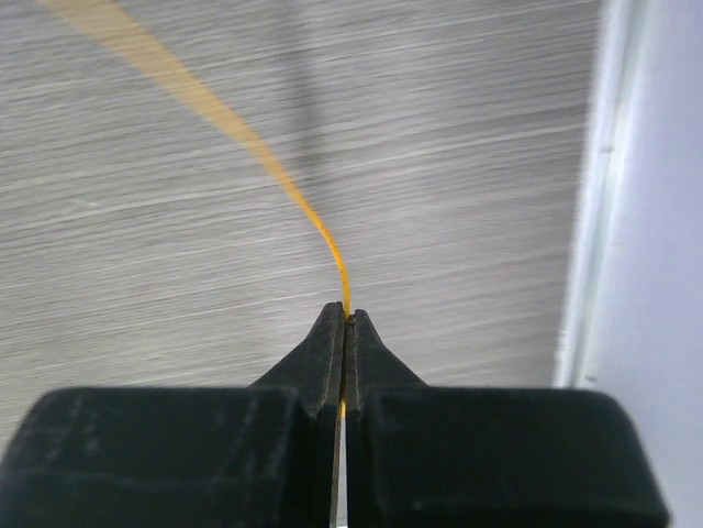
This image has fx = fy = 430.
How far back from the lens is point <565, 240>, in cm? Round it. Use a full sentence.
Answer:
Measured from the camera, point <565, 240> is 24 cm away.
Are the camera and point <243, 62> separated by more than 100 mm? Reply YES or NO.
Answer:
YES.
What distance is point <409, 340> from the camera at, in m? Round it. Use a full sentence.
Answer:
The camera is separated from point <409, 340> by 0.26 m.
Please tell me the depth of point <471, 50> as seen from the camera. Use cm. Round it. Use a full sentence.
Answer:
Point <471, 50> is at a depth of 18 cm.
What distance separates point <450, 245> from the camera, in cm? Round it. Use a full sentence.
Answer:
Seen from the camera, point <450, 245> lies at a depth of 23 cm.
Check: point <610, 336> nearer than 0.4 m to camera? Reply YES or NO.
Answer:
YES.
